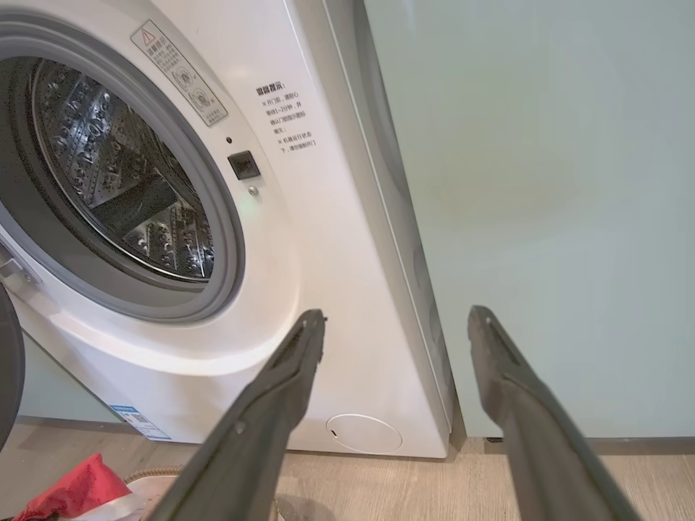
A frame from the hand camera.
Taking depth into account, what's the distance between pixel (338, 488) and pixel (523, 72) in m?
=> ~0.59 m
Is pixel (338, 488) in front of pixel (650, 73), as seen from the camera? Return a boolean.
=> false
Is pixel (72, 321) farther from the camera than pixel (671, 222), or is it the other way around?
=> pixel (72, 321)
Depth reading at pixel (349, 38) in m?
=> ~0.23 m
